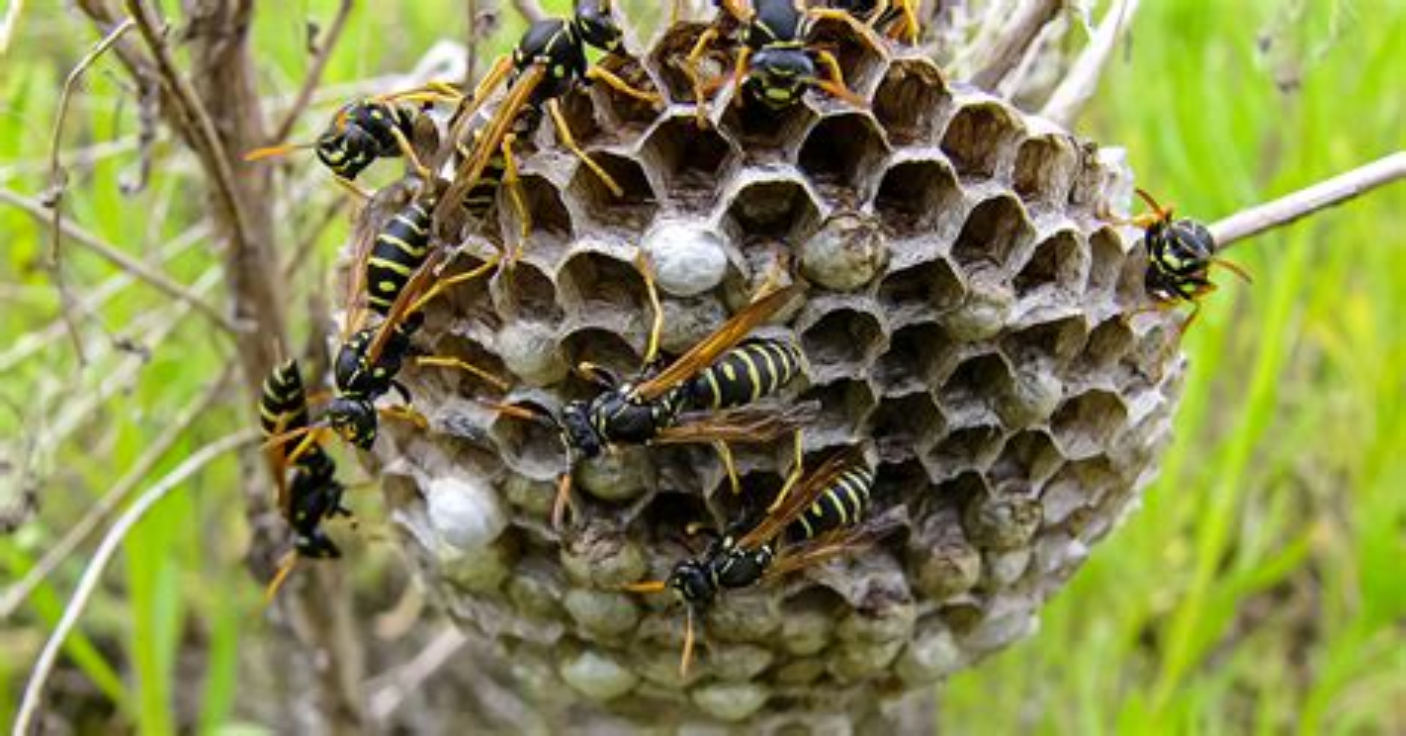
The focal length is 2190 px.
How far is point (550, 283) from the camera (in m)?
0.135
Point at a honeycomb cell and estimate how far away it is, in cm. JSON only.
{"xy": [689, 161], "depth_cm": 13.5}
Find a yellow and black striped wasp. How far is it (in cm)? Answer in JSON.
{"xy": [683, 393], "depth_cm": 13.2}
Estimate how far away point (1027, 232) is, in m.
0.134
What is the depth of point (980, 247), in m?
0.137
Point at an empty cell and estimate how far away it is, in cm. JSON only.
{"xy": [612, 203], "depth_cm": 13.4}
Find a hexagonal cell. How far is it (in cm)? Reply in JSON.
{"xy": [772, 212], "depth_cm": 13.3}
